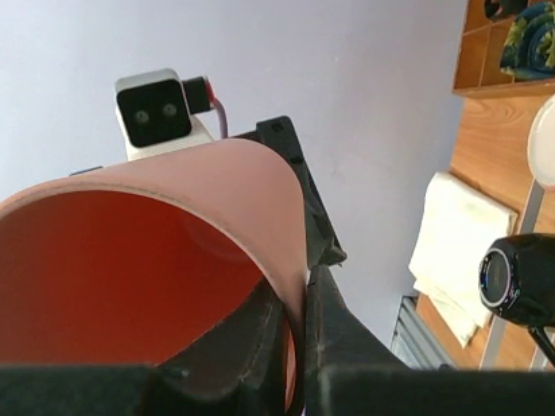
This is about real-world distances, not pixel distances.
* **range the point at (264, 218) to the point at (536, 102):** 61.4 cm
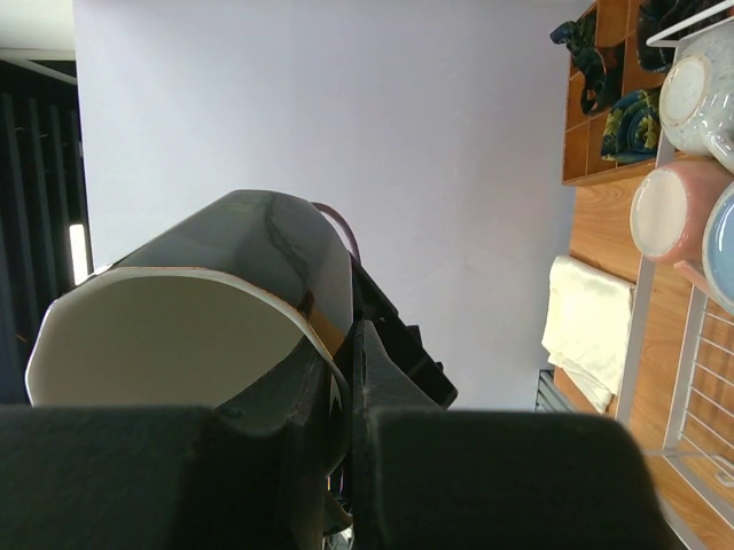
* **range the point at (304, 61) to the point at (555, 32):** 43.1 cm
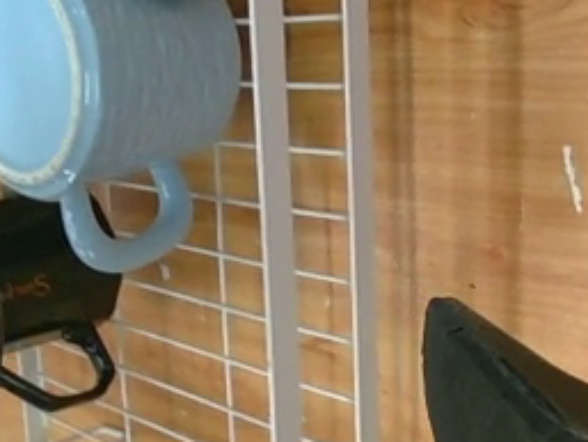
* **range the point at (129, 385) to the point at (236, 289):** 12.9 cm
